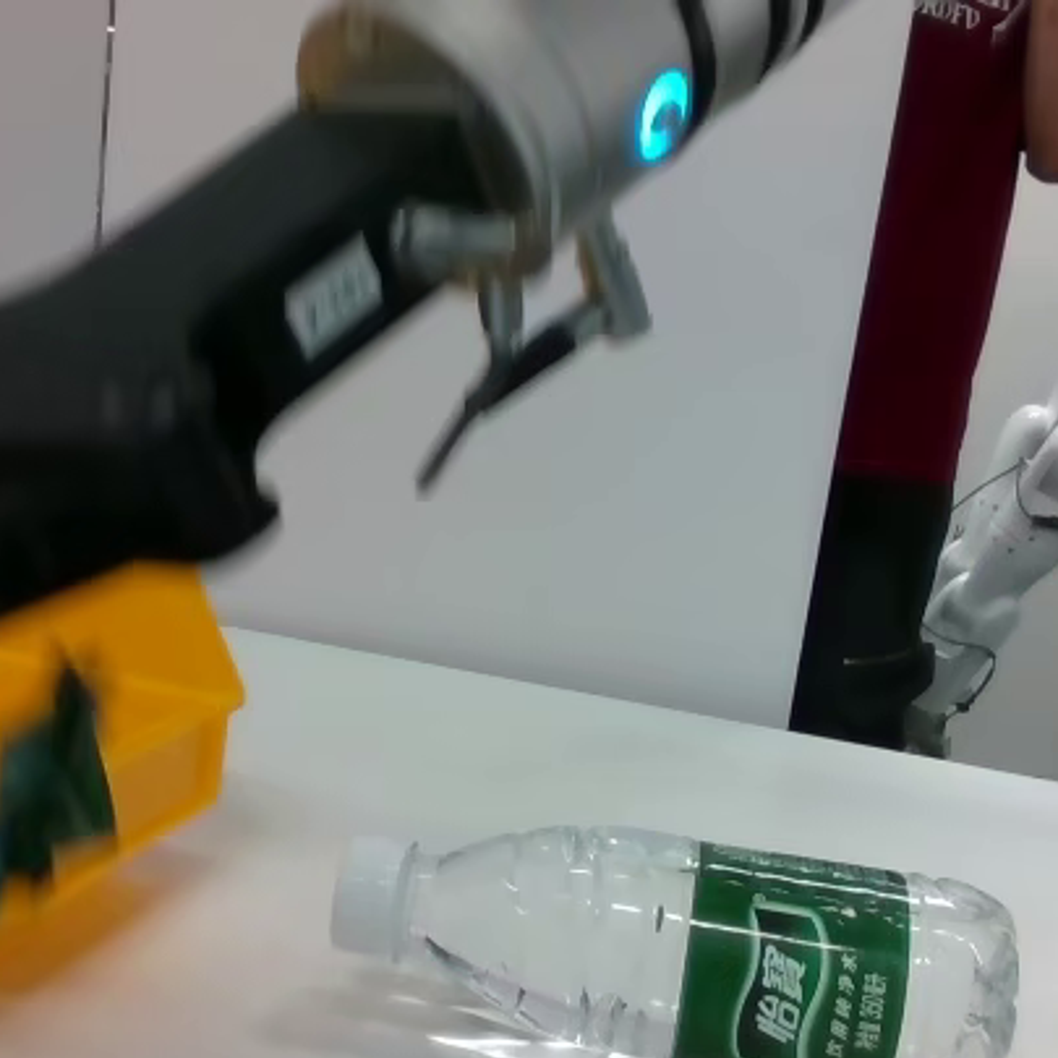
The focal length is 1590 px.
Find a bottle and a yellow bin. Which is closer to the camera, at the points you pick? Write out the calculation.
Bottle: pixel (847, 986), depth ~ 40.2 cm
Yellow bin: pixel (139, 633), depth ~ 51.9 cm
Compare the depths: 40.2 < 51.9
Answer: bottle
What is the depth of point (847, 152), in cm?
77.5
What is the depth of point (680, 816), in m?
0.65
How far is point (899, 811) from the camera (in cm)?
69.0
